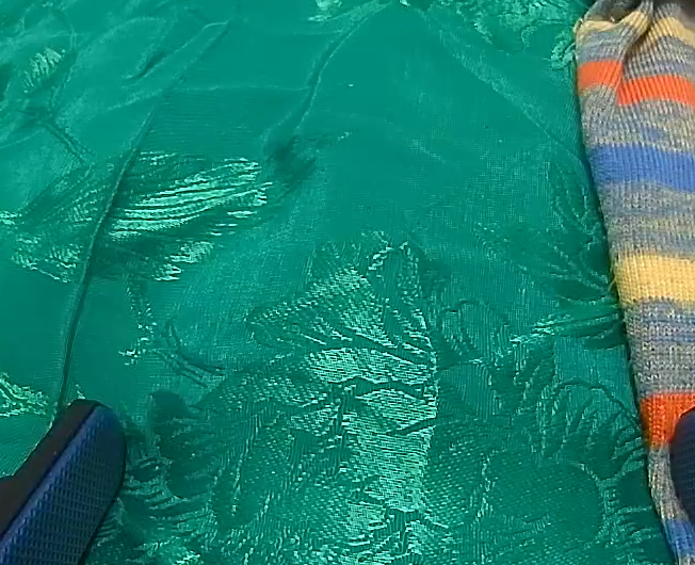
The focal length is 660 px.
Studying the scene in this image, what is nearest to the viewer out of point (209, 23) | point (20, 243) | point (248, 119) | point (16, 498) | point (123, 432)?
point (16, 498)

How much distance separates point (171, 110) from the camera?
0.14m

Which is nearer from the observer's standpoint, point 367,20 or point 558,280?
point 558,280

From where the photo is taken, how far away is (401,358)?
10.6 cm

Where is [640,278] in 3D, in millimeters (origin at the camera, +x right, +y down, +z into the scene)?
(52, 0, 110)

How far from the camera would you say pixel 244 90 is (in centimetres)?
14.8

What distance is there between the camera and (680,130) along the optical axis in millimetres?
131

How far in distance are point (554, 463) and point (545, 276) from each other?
3.6 cm

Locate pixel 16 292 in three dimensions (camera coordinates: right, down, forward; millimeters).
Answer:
(-61, 3, 110)

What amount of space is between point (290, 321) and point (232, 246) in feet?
0.07

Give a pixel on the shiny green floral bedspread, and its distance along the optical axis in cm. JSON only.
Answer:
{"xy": [189, 177], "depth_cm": 12.9}

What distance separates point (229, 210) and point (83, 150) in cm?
3.9

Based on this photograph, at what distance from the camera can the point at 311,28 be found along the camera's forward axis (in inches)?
6.53

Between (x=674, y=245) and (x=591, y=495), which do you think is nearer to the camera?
(x=591, y=495)

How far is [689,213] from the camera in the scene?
118 millimetres

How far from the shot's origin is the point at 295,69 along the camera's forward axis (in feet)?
0.50

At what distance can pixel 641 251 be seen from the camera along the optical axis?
4.47 inches

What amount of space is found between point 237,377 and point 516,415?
0.146ft
